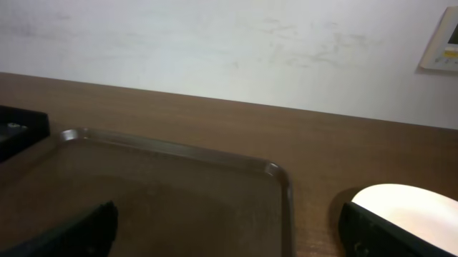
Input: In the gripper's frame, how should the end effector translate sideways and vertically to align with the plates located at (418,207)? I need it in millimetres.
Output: 262 mm to the right and 160 mm down
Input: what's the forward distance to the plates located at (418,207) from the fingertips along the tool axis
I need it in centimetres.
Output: around 17 cm
